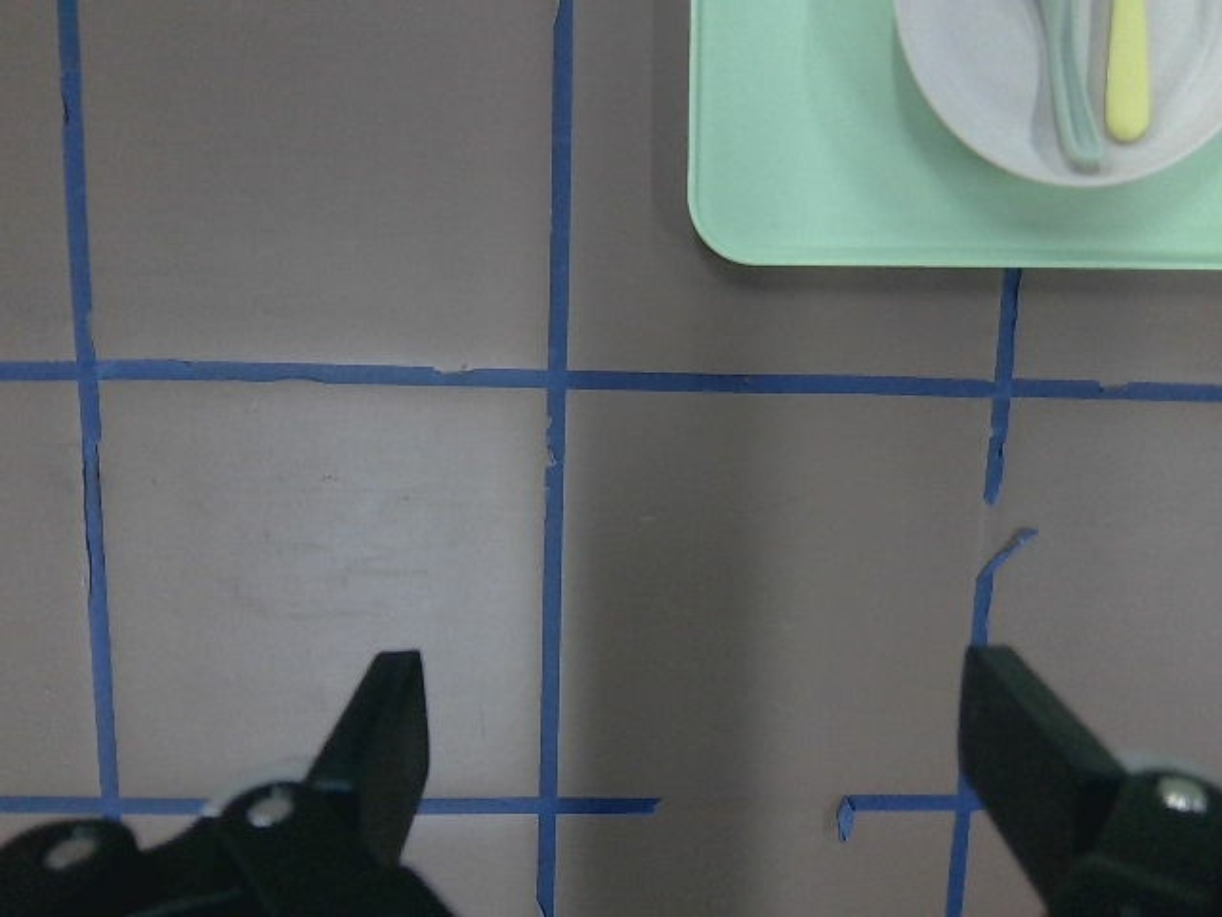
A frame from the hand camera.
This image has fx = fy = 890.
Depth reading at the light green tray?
447 millimetres

